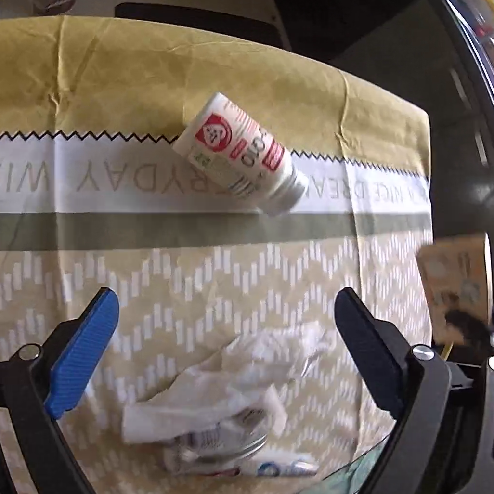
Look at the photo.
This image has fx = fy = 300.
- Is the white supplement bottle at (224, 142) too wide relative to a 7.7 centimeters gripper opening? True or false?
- False
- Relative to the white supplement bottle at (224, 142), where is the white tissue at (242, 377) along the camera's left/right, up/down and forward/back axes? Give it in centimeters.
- 1.1 centimeters to the right, 13.6 centimeters down, 0.0 centimeters forward
